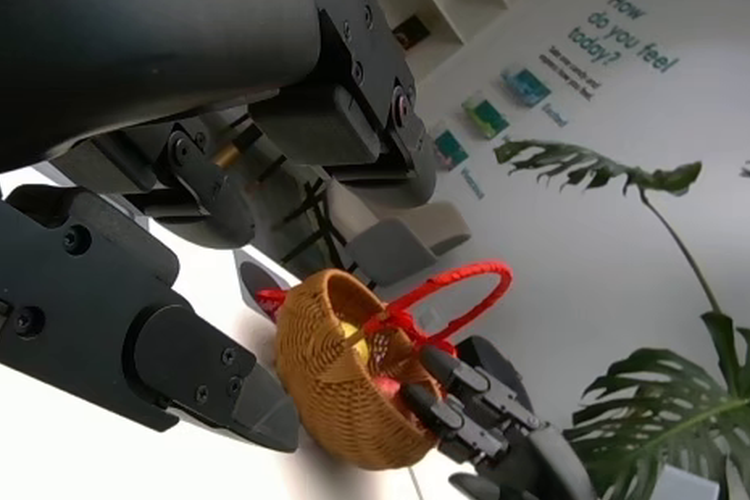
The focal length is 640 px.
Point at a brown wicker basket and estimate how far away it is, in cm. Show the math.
Location: (358, 426)
Edges: (300, 284), (404, 466)
Span in pixels = √((404 - 300)² + (466 - 284)²) = 210 px
Physical span ≈ 17.2 cm
Depth = focal length × physical span / span in pixels = 640 × 17.2 / 210 = 52.4 cm
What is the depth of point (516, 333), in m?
2.901
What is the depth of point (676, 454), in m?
1.352
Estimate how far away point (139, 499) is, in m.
0.352
